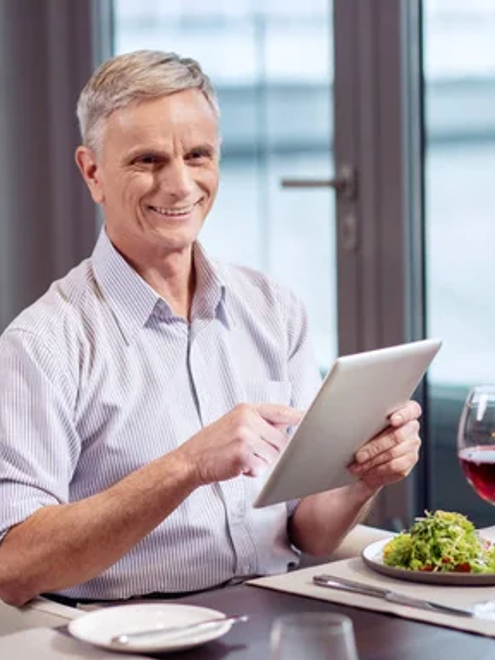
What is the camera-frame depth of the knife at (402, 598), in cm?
244.6
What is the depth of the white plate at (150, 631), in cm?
231.1
